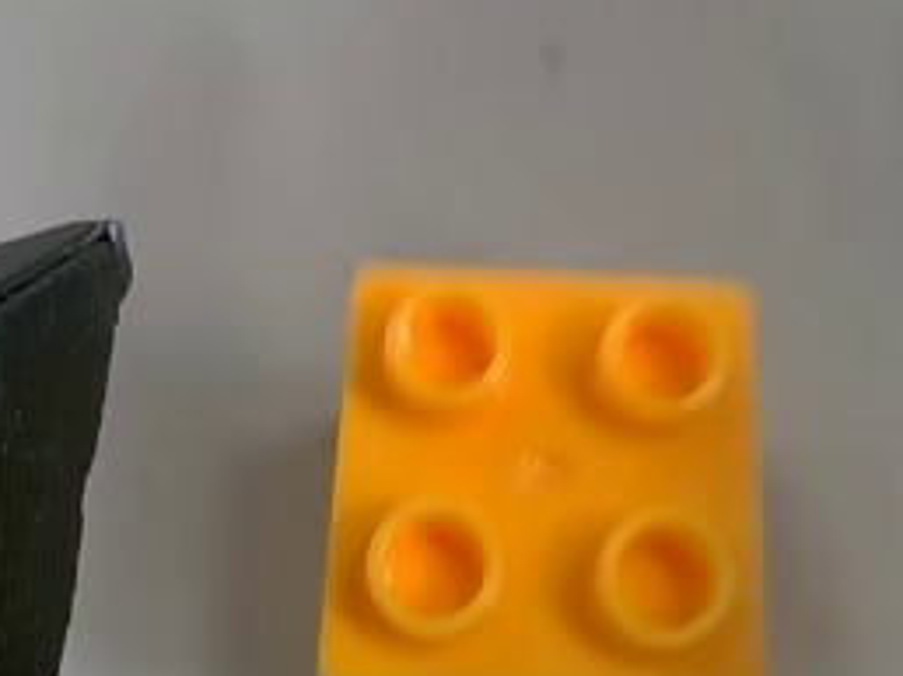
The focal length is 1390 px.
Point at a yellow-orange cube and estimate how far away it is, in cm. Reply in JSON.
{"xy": [551, 488], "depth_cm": 10.8}
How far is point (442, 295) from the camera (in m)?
0.114
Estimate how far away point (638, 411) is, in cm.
10.9
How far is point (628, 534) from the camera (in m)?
0.103
